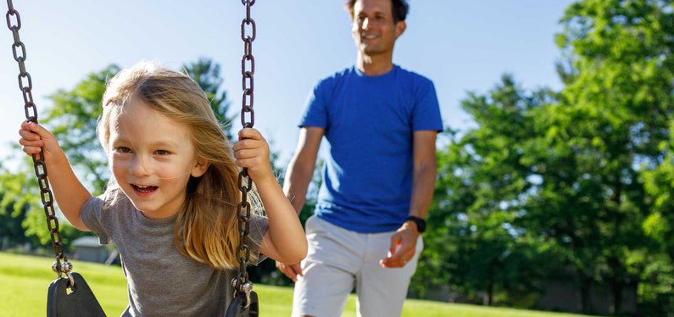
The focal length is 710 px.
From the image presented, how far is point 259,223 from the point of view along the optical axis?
242 cm

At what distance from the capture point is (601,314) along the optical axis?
3491cm

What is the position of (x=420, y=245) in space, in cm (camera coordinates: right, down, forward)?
(43, 45, 372)

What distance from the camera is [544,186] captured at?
106ft

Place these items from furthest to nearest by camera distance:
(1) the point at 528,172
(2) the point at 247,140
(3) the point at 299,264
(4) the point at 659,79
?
(1) the point at 528,172 > (4) the point at 659,79 > (3) the point at 299,264 > (2) the point at 247,140

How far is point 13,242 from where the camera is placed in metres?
73.2

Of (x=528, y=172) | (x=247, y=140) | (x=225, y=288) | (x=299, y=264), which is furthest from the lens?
(x=528, y=172)

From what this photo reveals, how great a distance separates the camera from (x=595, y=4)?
84.8ft

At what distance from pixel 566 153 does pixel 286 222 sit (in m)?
30.7

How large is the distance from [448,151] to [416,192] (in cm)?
3249

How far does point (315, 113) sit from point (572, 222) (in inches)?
1206

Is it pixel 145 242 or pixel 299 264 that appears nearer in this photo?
pixel 145 242

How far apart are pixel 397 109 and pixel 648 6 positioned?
80.9 feet

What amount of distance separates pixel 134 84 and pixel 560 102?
102 ft

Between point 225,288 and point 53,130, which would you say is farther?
point 53,130

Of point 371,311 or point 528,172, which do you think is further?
point 528,172

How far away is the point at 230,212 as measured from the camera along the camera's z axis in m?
2.51

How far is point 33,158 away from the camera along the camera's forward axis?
2473mm

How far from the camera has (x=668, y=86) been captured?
25.4 metres

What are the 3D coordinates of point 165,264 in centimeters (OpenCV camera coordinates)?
(-59, 37, 245)

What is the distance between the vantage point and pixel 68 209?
276 centimetres

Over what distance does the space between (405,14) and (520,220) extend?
98.0ft

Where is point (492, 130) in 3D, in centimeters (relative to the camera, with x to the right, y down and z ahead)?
(747, -132, 3449)
